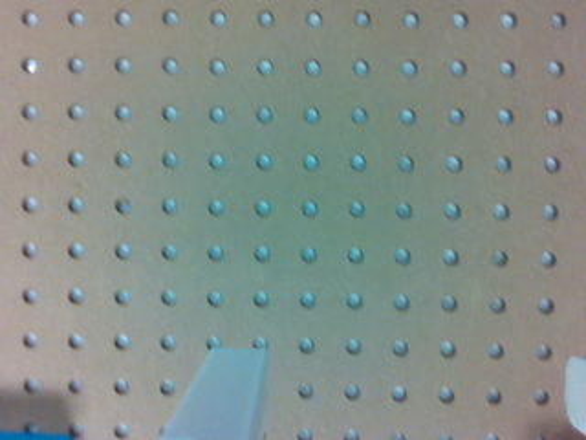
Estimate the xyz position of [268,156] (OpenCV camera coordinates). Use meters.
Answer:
(-0.014, -0.033, 0.302)

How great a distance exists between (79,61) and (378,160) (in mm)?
168

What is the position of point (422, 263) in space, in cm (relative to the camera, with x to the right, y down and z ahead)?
(6.9, 2.4, 30.3)

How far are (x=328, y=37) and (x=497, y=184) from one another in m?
0.118

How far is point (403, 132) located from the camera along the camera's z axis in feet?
0.983

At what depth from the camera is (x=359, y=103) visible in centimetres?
29.9

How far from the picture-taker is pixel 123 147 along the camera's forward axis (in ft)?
1.000

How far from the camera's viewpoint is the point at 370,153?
30.1 cm

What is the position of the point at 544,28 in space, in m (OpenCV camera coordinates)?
(0.130, -0.099, 0.295)

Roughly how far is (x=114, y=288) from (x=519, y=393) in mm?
303

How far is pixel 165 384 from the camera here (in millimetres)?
90

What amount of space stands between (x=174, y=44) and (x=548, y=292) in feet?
0.783

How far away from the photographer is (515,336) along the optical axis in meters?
0.304

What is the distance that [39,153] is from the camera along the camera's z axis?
1.005ft

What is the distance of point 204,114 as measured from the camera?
0.992 ft

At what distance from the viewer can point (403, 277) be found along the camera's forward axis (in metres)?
0.304

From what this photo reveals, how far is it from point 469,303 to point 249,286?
11.9 cm

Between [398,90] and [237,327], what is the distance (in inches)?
6.07
